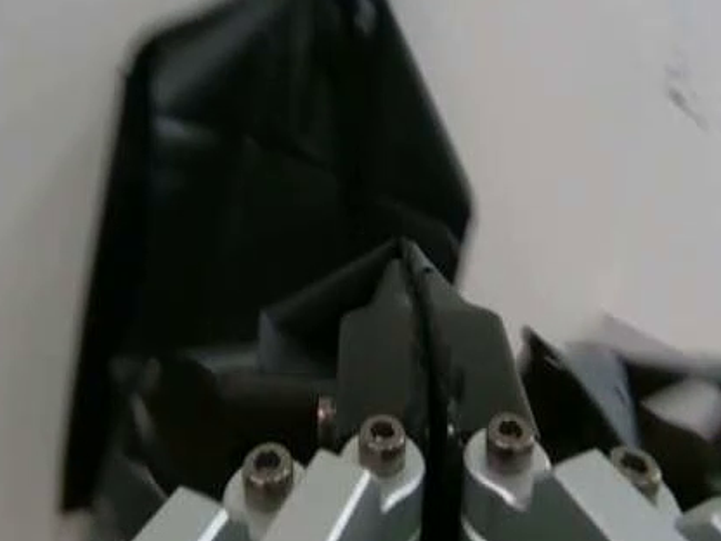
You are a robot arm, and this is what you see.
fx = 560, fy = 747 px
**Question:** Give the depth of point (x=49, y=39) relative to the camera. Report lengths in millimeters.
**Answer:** The camera is 376mm from point (x=49, y=39).

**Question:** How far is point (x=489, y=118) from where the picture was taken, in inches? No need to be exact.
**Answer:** Somewhere near 23in.

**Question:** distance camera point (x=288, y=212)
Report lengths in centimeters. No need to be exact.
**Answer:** About 45cm from the camera.

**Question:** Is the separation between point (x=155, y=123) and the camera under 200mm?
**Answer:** No.

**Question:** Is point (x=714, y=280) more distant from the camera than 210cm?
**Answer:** No.

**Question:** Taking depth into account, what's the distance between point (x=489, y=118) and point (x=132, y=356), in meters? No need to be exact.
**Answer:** About 0.40m apart.

